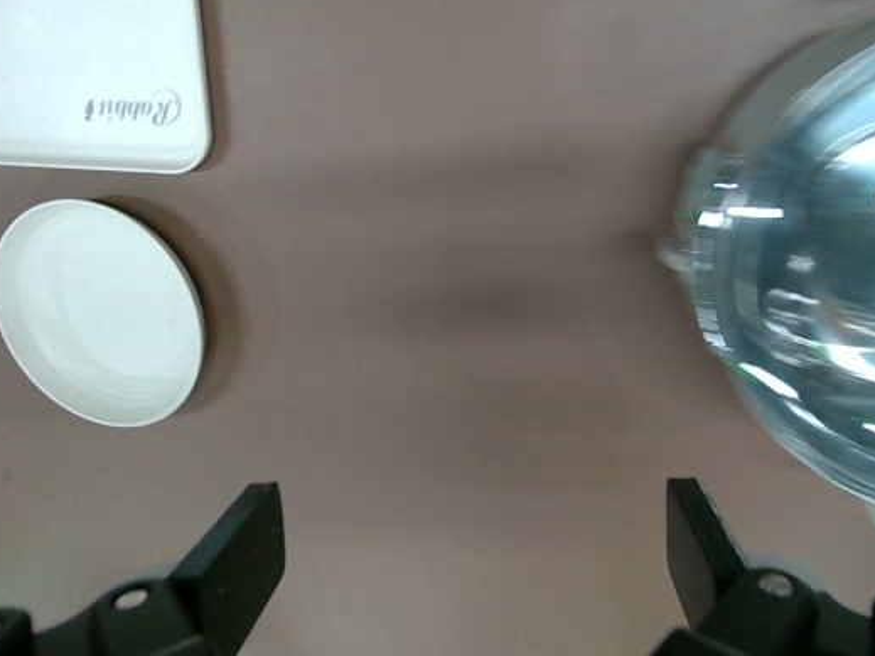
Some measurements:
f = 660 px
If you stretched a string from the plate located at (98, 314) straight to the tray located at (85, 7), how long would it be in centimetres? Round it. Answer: 25
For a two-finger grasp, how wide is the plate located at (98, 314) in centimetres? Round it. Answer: 21
